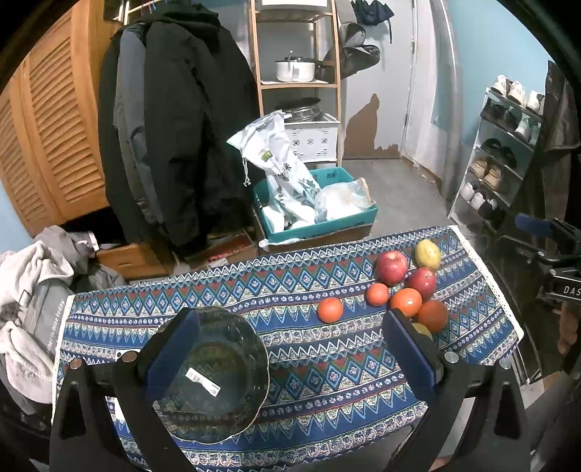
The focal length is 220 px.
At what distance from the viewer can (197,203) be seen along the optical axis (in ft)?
2.092

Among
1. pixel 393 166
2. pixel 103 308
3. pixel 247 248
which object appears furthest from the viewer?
pixel 393 166

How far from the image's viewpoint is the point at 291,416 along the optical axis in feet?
0.862

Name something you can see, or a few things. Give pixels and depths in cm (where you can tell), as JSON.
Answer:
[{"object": "glass bowl", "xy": [214, 378]}, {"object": "desk", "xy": [298, 367], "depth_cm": 32.8}]

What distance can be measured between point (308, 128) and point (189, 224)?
521 mm

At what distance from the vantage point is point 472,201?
3.082 ft

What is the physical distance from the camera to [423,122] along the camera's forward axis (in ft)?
4.552

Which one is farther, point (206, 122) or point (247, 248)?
point (247, 248)

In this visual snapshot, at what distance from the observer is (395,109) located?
4.714 feet

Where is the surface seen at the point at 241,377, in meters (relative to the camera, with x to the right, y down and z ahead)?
(-0.079, 0.221, 0.320)

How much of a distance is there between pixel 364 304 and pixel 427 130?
5.689 feet

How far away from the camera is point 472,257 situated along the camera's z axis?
1.503 feet

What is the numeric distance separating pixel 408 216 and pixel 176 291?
1.257 metres

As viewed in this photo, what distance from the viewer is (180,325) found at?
0.088 metres

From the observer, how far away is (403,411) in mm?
249

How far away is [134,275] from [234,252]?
0.529 metres

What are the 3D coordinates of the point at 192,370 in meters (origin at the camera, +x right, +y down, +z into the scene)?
(-0.177, 0.229, 0.334)

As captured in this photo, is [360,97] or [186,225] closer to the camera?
[186,225]
